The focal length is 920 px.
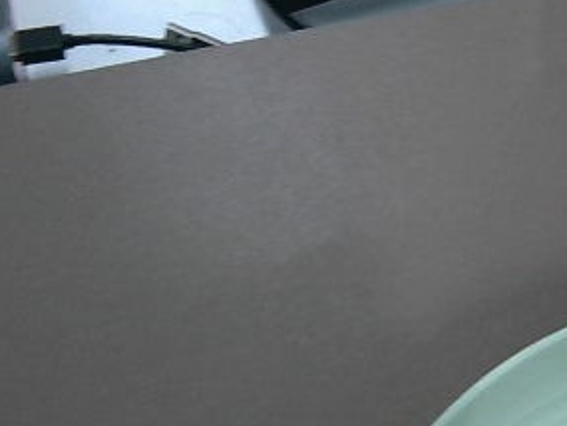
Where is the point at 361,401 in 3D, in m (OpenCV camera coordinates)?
(0.023, 0.056, 0.271)

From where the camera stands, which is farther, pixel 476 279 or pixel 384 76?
pixel 384 76

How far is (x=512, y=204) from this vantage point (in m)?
0.294

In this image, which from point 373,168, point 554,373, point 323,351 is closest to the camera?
point 554,373

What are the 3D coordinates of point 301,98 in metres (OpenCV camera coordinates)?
(0.006, -0.038, 0.306)

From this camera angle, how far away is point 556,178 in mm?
298

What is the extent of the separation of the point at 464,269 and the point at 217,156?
0.283ft

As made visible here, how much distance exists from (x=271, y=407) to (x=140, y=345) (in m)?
0.043

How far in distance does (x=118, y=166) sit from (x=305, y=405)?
0.094 meters

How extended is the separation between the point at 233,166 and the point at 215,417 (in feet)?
0.259

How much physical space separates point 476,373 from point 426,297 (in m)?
0.028

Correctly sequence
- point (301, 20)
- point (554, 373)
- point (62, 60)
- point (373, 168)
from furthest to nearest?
point (301, 20)
point (62, 60)
point (373, 168)
point (554, 373)

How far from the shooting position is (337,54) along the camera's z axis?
1.022ft

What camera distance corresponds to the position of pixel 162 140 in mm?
299

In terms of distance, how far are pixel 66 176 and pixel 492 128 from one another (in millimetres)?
137

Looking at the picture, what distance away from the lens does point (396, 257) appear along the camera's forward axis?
0.942 ft

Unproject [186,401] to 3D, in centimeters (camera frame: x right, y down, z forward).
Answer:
(-2.8, 5.5, 27.1)

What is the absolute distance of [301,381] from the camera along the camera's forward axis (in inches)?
10.76

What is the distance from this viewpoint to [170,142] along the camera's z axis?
29.9 centimetres

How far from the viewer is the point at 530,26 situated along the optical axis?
317 mm

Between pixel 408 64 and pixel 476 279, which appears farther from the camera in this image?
pixel 408 64

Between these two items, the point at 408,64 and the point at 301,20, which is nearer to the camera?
the point at 408,64

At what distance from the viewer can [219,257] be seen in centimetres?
28.6
